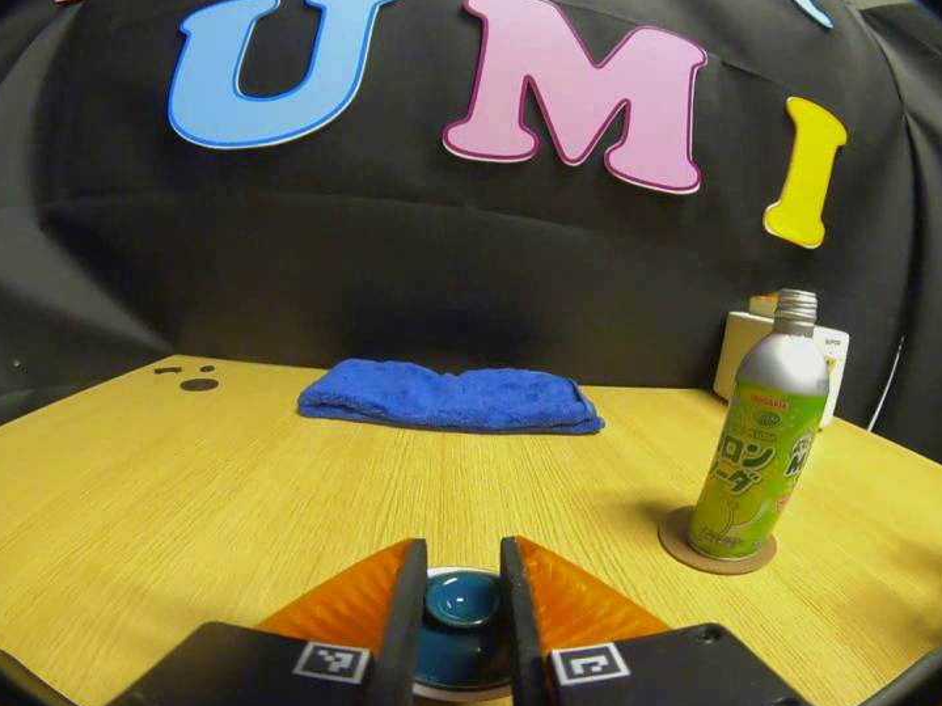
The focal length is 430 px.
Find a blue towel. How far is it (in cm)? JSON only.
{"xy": [389, 393], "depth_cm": 49.5}
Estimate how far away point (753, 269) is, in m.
0.594
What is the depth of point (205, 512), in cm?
22.5
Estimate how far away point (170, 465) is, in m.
0.274
